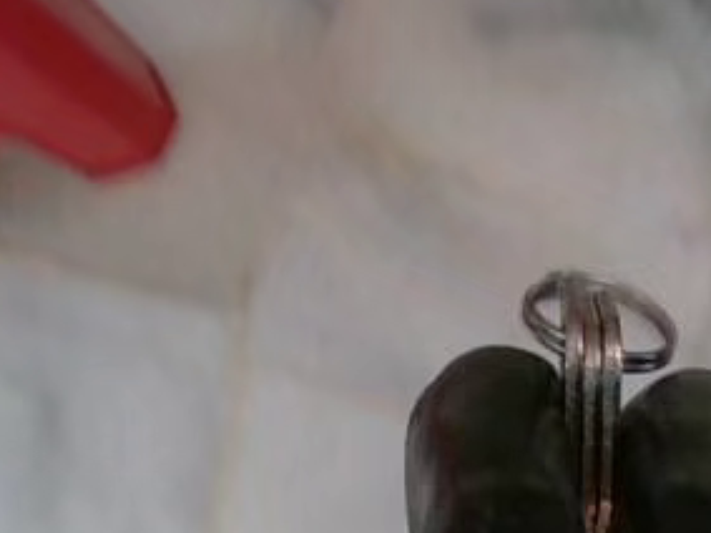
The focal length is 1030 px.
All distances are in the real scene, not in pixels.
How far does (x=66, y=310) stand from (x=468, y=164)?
0.874 ft

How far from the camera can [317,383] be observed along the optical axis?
640mm

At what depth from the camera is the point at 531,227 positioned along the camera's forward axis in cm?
63.8

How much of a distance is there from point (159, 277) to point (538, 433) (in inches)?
23.32

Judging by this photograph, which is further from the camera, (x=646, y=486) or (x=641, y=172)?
(x=641, y=172)

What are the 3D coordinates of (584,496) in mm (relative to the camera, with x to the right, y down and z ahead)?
(20, 20, 87)

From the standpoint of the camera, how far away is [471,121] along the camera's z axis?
65.0cm

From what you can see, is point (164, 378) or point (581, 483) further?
point (164, 378)

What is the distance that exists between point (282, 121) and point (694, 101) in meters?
0.261

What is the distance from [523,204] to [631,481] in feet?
1.868

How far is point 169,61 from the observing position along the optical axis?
67.4 cm

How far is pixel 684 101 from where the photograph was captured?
0.639 metres

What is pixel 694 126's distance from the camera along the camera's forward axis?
2.086 feet

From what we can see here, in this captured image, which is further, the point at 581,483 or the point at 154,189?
the point at 154,189

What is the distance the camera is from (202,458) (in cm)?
64.3

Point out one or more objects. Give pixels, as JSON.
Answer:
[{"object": "key ring", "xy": [596, 318]}]

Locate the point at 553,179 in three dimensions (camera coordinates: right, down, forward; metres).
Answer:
(0.126, -0.054, 0.640)

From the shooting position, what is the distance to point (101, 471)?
0.651 metres
